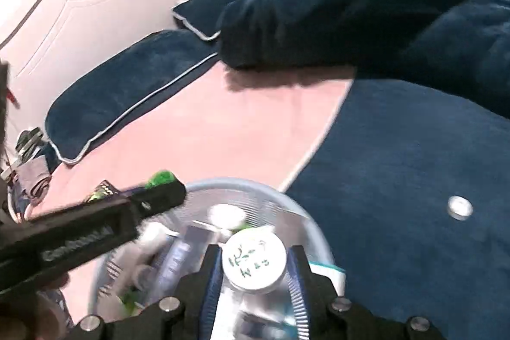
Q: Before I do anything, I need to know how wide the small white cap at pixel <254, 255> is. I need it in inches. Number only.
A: 1.1
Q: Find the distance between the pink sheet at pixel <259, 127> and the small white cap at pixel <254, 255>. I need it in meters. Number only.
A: 0.403
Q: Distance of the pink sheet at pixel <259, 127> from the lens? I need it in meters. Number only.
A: 0.487
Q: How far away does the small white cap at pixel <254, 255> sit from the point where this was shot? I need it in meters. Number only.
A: 0.113
